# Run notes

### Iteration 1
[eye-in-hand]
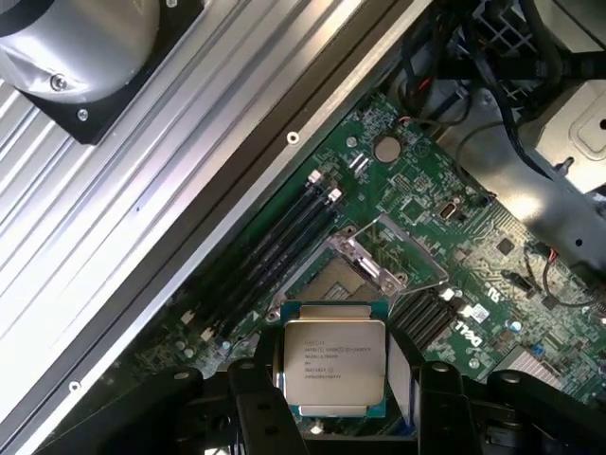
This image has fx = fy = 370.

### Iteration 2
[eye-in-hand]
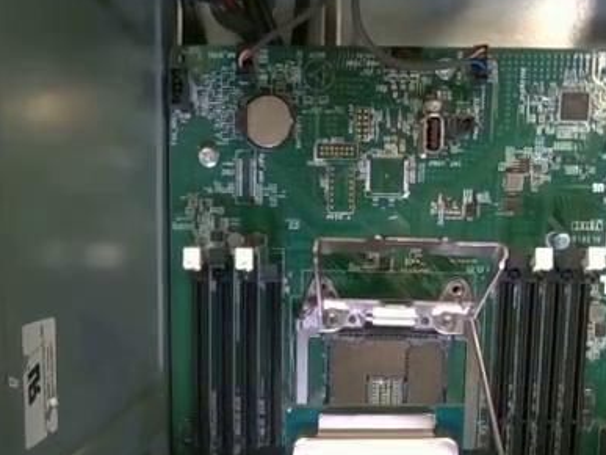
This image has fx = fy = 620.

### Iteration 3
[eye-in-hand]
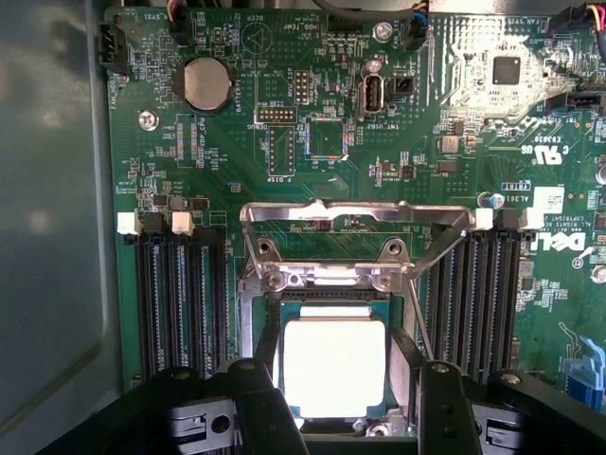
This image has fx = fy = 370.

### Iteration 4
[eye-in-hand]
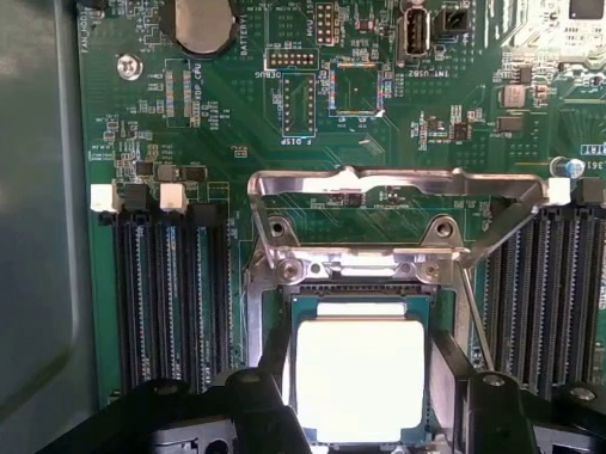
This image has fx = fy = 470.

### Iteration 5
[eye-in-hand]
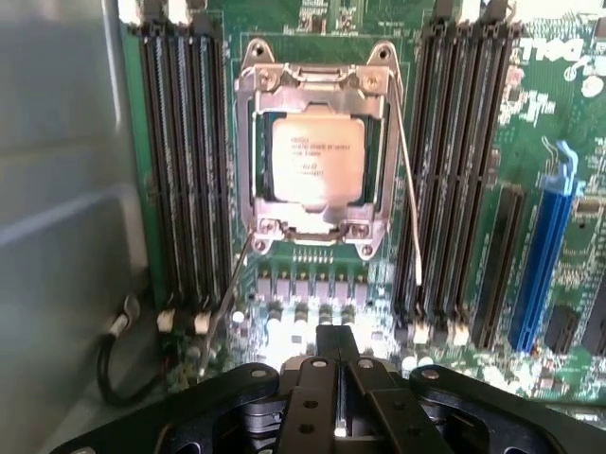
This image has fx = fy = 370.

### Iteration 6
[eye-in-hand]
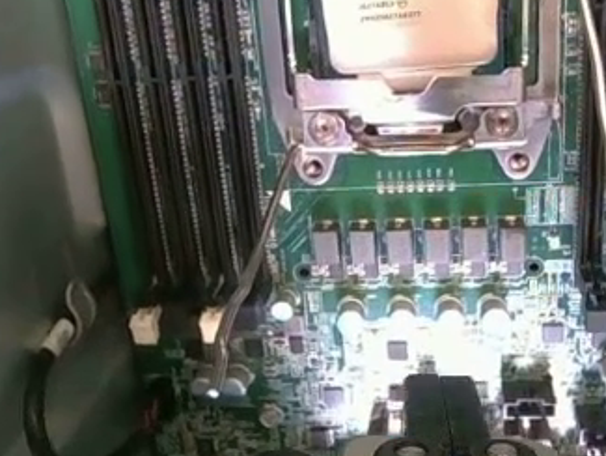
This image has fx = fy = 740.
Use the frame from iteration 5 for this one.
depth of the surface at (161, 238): 8 in
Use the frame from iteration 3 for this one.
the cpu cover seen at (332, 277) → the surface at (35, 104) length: 5 in
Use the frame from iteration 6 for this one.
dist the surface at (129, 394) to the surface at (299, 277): 3 in
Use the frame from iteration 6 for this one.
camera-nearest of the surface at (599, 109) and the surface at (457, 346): the surface at (599, 109)
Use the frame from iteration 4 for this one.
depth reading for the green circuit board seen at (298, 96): 6 in
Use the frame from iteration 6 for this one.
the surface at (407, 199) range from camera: 8 in
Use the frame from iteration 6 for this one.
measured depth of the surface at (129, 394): 9 in
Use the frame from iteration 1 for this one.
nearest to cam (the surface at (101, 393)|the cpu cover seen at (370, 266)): the surface at (101, 393)
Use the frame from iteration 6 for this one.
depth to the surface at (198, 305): 8 in
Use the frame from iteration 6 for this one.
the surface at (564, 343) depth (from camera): 8 in
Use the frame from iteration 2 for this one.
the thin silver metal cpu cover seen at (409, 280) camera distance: 10 in
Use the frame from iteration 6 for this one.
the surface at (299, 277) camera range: 9 in
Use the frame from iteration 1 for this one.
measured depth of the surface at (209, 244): 6 in
